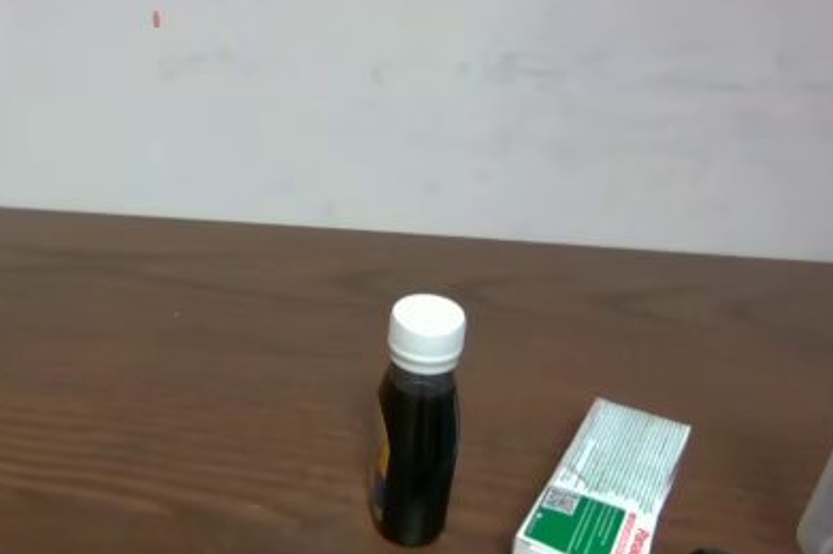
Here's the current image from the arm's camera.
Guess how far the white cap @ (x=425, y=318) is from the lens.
0.267 metres.
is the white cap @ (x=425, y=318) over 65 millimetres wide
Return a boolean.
False
